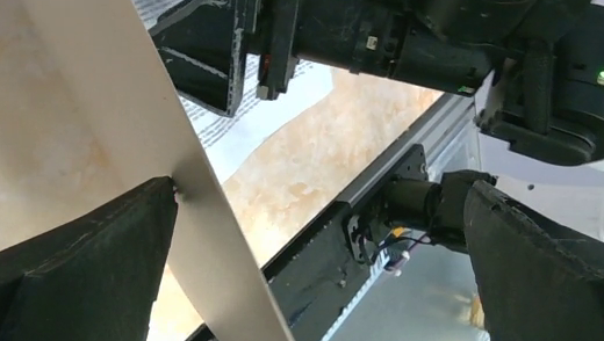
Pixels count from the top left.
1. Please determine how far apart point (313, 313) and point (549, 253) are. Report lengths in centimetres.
48.1 centimeters.
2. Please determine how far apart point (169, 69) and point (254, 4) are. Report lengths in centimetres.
6.8 centimeters.
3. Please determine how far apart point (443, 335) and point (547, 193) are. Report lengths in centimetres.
44.9 centimeters.
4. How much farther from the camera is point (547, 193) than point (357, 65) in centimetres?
21.6 centimeters.
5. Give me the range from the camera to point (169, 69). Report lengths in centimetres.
27.7 centimeters.
